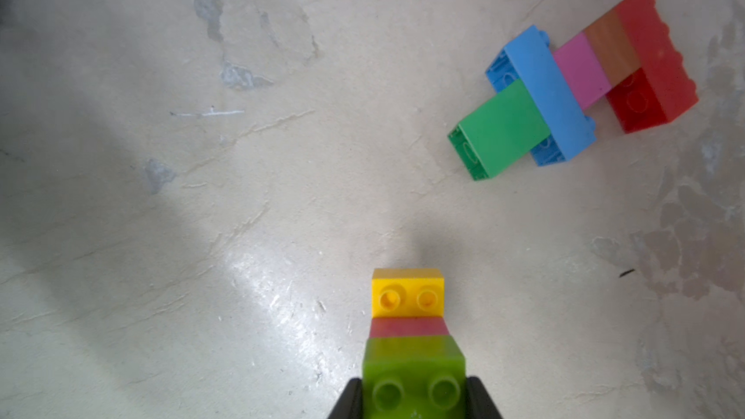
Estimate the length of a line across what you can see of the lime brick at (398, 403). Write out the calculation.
Actual size ≈ 2.9 cm
Endpoints: (363, 404), (464, 403)
Size in the image = √((464 − 363)² + (404 − 403)²) = 101 px
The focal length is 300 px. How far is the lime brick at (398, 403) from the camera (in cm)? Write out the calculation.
Depth = focal length × actual size ÷ size in the image = 300 × 2.9 ÷ 101 = 8.6 cm
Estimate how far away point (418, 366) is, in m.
0.083
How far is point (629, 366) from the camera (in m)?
0.208
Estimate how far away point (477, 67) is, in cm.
18.0
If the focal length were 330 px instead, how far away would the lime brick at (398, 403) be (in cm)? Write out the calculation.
Depth = focal length × actual size ÷ size in the image = 330 × 2.9 ÷ 101 = 9.5 cm
